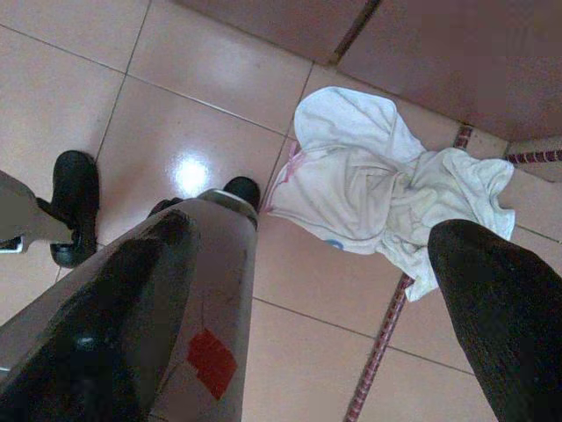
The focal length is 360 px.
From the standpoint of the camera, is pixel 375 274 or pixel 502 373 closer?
pixel 502 373

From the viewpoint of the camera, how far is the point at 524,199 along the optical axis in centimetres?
68.7

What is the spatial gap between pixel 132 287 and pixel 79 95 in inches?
26.25

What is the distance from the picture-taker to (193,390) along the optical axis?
9.2 cm

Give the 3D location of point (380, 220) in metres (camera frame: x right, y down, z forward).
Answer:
(0.183, 0.028, 0.649)

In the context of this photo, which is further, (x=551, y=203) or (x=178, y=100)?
(x=551, y=203)

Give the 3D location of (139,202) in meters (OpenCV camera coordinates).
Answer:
(-0.255, -0.004, 0.636)

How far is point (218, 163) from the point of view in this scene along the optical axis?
64.0 cm

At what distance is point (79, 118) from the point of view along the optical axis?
2.017 ft

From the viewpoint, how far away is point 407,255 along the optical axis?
26.25 inches

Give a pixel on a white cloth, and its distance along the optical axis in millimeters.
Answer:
[378,198], 640 millimeters

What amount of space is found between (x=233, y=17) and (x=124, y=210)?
0.375 m

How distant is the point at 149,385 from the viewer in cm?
7.0

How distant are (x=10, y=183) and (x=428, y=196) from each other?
2.021 ft

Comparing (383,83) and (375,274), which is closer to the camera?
(383,83)

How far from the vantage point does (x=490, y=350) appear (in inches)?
2.87

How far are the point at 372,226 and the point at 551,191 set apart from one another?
369 millimetres

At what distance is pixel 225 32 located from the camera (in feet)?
2.027
